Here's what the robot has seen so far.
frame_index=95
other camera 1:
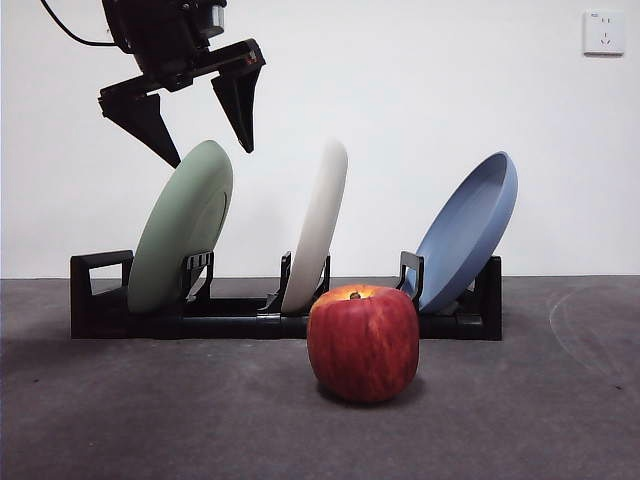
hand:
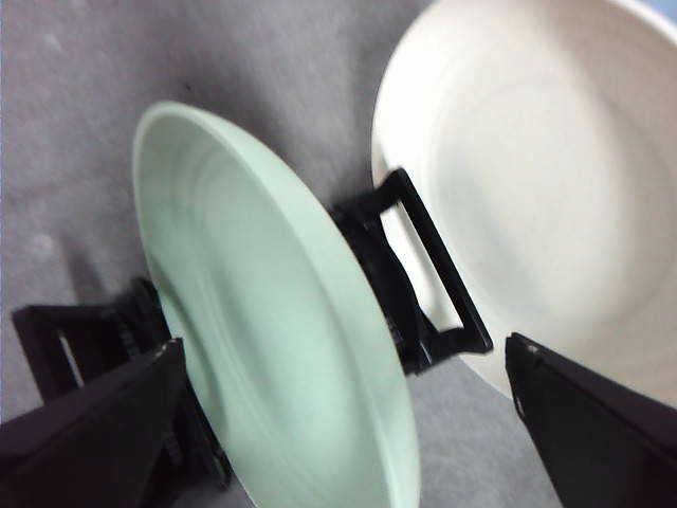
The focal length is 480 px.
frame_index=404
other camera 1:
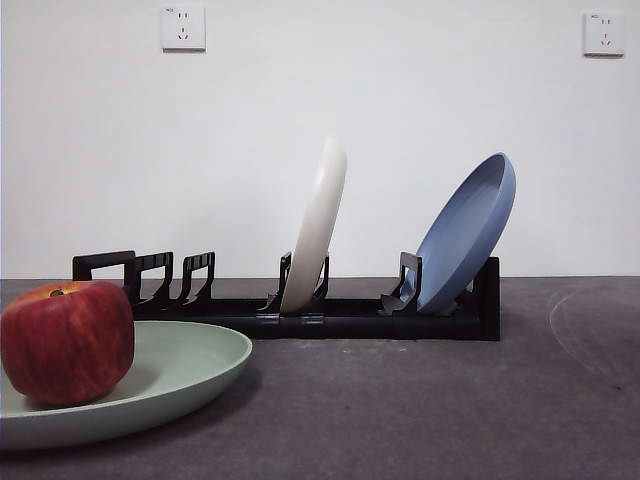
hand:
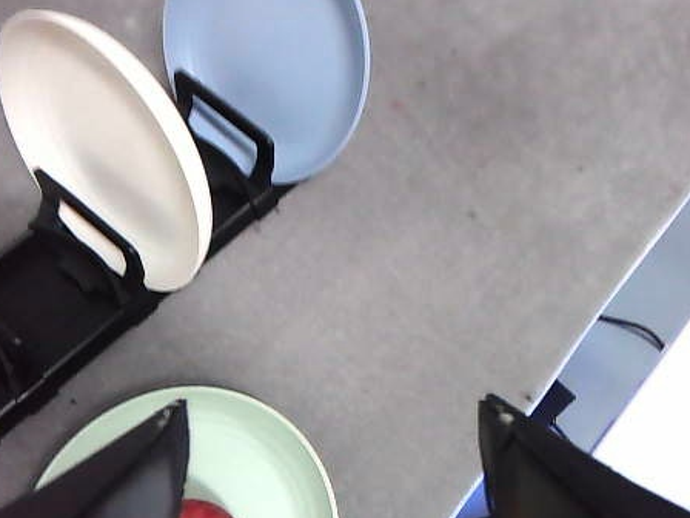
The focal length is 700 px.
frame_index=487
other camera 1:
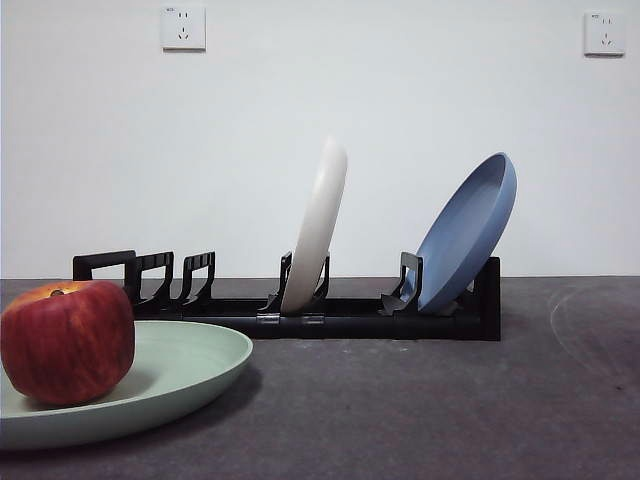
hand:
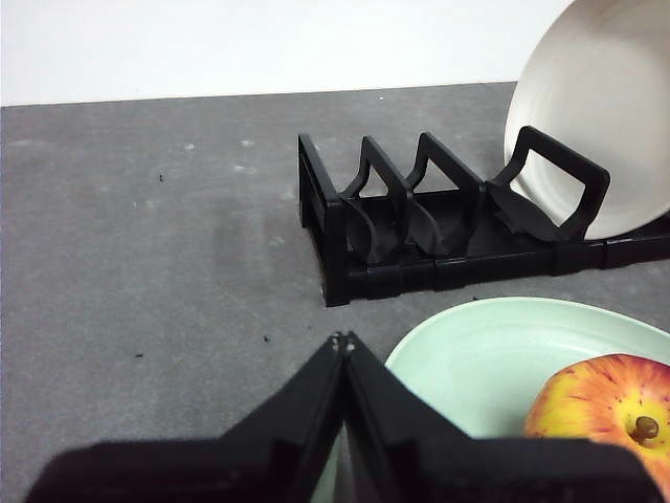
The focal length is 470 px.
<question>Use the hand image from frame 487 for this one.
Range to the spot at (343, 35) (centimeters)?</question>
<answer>71.1</answer>
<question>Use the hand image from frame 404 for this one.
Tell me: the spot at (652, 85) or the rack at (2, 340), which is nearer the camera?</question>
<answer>rack at (2, 340)</answer>
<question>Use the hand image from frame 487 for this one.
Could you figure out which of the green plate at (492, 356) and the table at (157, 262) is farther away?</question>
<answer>table</answer>
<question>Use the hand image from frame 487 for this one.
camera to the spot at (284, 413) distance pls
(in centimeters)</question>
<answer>8.7</answer>
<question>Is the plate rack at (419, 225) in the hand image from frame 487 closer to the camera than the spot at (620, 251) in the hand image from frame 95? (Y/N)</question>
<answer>N.</answer>
